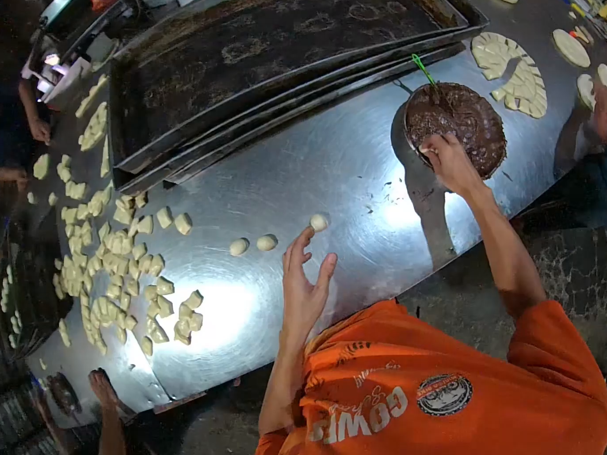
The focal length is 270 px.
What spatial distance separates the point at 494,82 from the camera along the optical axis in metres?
0.528

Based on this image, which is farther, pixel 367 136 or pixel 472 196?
pixel 367 136

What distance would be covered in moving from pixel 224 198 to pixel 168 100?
0.258 meters

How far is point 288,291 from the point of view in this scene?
397mm

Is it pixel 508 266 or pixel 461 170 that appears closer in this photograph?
pixel 508 266

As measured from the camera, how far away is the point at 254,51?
1.642ft

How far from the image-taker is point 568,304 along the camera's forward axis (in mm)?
1128

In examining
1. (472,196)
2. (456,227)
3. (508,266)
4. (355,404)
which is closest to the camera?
(355,404)

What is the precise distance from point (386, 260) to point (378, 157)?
0.221 metres

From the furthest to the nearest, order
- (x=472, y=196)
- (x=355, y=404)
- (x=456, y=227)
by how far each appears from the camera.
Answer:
(x=456, y=227) > (x=472, y=196) > (x=355, y=404)

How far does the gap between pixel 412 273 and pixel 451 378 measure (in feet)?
1.115

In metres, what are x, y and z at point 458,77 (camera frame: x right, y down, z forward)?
(0.382, -0.395, 0.540)

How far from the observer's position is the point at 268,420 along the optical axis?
1.179ft

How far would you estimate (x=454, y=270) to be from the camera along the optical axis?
1.205m

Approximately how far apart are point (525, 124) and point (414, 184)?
0.396 metres

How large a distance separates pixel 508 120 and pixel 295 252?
0.631 m

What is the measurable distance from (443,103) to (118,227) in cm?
86.6

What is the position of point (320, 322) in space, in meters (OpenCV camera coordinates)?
(0.032, 0.195, 0.539)

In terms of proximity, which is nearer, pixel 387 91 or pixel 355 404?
pixel 355 404

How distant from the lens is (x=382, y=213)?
54.5 centimetres

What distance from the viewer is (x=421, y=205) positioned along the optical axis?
0.533m

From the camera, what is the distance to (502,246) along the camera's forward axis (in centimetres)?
34.4

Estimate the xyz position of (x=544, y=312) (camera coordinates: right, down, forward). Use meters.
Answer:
(0.292, 0.106, 0.224)
